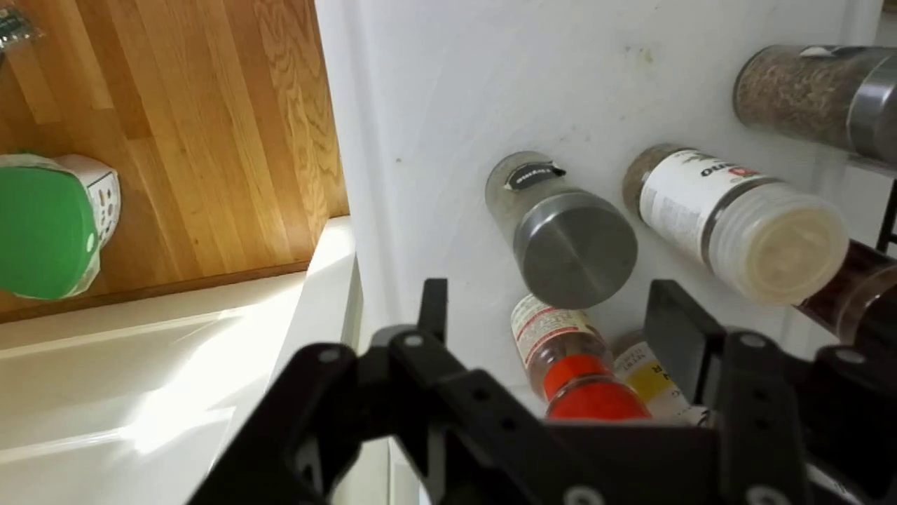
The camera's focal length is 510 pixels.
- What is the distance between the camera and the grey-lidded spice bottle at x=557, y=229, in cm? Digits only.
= 19.1
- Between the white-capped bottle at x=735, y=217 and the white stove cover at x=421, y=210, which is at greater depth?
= white stove cover
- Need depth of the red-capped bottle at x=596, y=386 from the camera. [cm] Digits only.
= 22.5
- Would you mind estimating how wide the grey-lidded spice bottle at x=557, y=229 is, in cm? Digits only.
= 4.0
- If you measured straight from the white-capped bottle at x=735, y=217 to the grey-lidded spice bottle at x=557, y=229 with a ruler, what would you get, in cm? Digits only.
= 6.9
